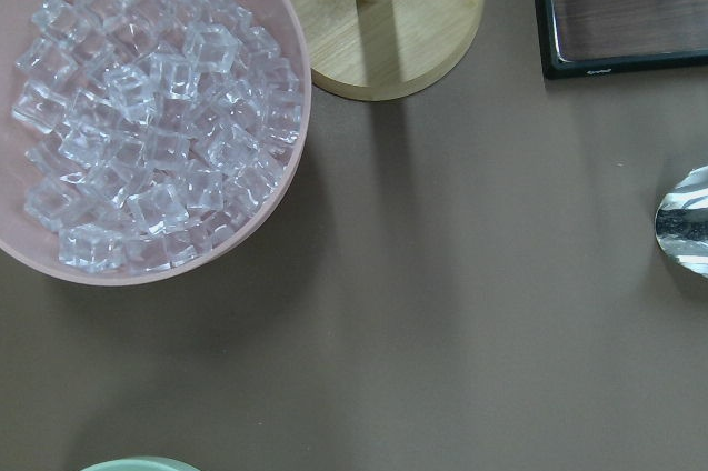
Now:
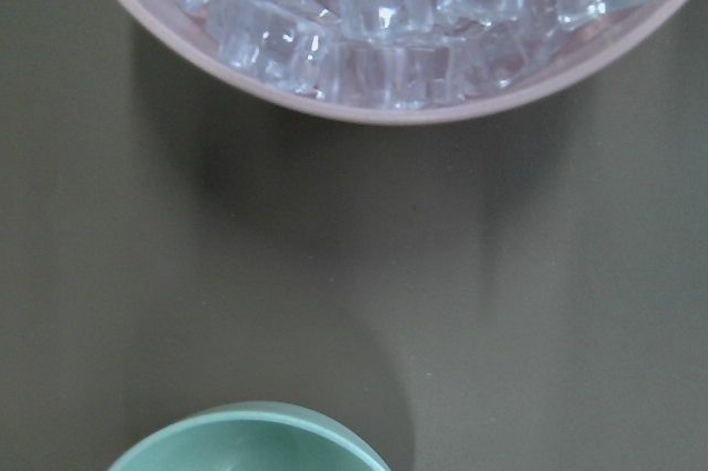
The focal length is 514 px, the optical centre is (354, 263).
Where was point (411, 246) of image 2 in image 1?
[233, 338]
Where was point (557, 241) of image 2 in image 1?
[326, 319]
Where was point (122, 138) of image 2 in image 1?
[41, 300]
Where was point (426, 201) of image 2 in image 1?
[237, 308]
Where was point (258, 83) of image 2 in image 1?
[72, 276]
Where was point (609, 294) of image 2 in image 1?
[368, 348]
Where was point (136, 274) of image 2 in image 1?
[57, 387]
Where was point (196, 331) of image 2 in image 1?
[100, 419]
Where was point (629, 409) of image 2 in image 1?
[399, 425]
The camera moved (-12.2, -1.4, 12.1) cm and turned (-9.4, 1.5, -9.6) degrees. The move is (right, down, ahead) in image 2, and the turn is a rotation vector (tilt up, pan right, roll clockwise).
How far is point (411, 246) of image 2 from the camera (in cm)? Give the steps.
Match in image 1: (233, 338)
Lens distortion: small
Without the rotation = (233, 338) rotated by (9.4, -1.5, 9.6) degrees = (216, 231)
Disparity in x = 216 - 411 = -195 px
Pixels from centre = 216 - 354 = -138 px
Depth = (focal length * move right - pixels from centre * move ahead) / disparity = (514 * (-12.2) - (-138) * 12.1) / (-195) = (-6270.8 - (-1669.8)) / (-195) = -4601 / (-195) = 23.6 cm
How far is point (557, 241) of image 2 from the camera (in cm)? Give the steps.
Match in image 1: (326, 319)
Lens distortion: small
Without the rotation = (326, 319) rotated by (9.4, -1.5, 9.6) degrees = (311, 228)
Disparity in x = 311 - 557 = -246 px
Pixels from centre = 311 - 354 = -43 px
Depth = (focal length * move right - pixels from centre * move ahead) / disparity = (514 * (-12.2) - (-43) * 12.1) / (-246) = (-6270.8 - (-520.3)) / (-246) = -5750.5 / (-246) = 23.4 cm
